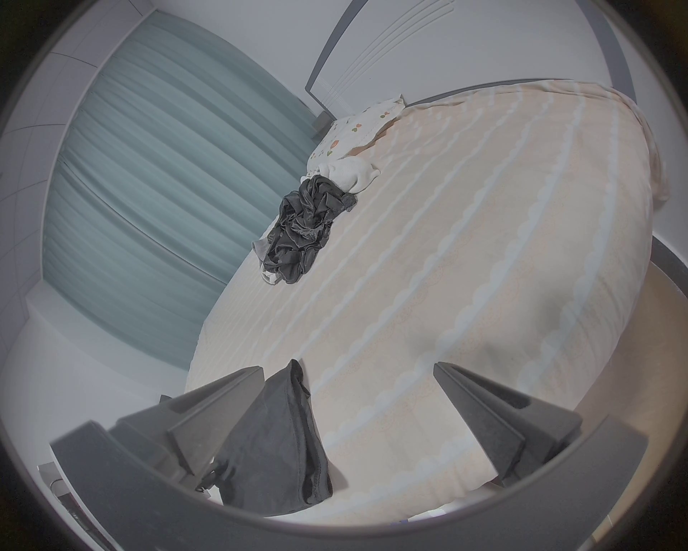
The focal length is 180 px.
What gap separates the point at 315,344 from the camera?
28.4cm

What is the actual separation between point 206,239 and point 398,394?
182.6 centimetres

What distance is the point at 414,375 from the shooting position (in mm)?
162

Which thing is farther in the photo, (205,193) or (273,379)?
(205,193)

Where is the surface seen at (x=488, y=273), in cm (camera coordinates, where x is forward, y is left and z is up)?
(15.7, -14.4, 0.3)

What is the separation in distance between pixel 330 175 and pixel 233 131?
1.345 m

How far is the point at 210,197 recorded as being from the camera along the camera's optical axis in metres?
1.255

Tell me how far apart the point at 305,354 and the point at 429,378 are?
7.92 inches

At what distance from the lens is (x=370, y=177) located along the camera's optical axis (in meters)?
0.444

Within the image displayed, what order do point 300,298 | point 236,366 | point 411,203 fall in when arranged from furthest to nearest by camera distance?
point 236,366 > point 300,298 > point 411,203

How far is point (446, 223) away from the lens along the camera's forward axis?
0.738ft

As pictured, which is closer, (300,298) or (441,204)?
(441,204)

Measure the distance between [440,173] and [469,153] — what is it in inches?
2.58

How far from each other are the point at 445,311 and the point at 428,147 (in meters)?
0.382

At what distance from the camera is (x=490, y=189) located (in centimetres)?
19.2

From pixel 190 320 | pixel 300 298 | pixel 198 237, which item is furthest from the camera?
pixel 190 320

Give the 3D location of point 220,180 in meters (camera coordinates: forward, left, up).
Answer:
(1.222, 0.996, 0.773)

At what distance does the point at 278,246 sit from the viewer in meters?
0.424

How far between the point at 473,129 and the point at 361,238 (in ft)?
1.109

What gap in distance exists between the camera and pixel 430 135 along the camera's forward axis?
372 mm

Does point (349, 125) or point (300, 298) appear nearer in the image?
point (300, 298)

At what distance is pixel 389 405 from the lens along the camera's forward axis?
0.528 ft

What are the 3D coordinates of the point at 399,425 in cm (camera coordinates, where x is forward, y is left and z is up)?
(14.2, -5.2, -14.1)
